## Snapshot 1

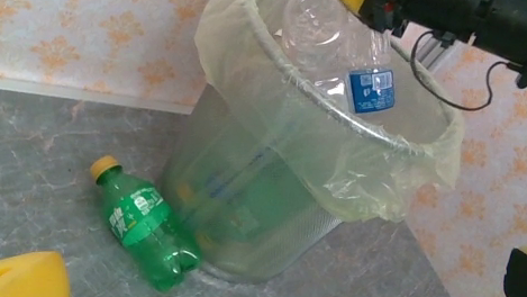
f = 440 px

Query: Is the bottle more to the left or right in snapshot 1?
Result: left
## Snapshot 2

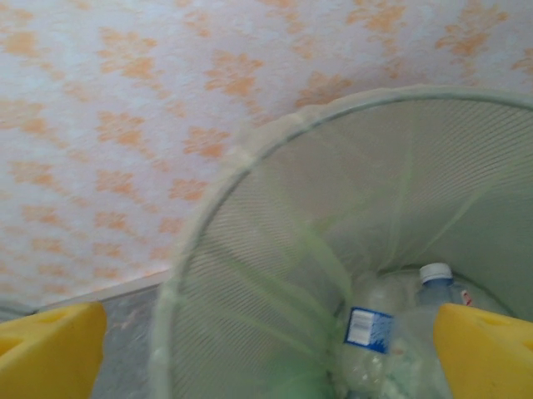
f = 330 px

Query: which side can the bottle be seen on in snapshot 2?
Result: right
